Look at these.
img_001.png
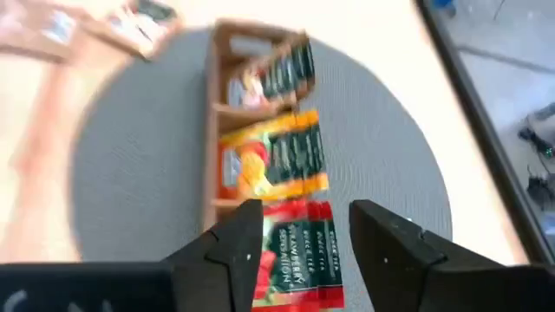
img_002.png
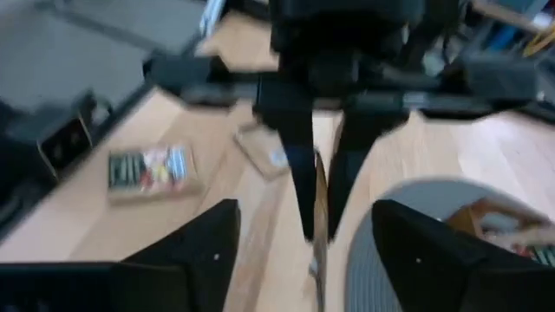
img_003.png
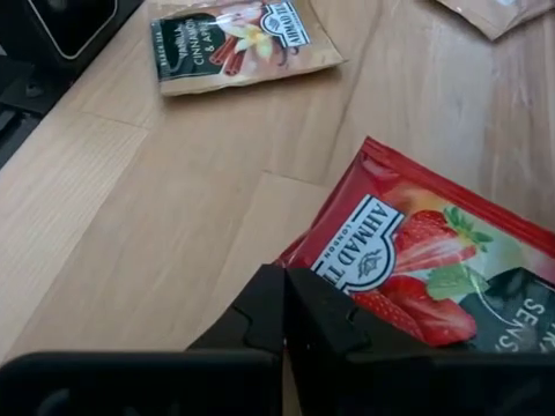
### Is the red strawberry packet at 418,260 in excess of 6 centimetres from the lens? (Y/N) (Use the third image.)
Y.

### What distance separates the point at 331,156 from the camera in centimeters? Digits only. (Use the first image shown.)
29.6

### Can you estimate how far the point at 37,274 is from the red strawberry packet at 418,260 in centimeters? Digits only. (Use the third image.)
12.5

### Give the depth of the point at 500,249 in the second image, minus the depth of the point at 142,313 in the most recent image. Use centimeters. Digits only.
-5.1

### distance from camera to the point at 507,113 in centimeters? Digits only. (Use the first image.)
188.0

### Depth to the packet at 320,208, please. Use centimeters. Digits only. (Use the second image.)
14.4

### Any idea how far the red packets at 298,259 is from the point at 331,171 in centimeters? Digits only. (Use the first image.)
13.2

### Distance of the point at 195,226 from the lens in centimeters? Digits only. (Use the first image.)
22.4

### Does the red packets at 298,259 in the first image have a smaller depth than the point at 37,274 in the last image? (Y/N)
N.

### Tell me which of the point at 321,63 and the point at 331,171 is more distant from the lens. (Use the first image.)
point at 321,63

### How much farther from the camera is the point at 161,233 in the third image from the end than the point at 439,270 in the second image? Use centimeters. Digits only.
14.6

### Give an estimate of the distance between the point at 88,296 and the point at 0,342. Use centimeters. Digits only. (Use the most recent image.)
2.8

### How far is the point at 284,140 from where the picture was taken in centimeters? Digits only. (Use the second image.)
14.3

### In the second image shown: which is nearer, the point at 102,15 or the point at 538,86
point at 538,86

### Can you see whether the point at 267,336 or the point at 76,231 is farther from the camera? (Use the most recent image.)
point at 76,231

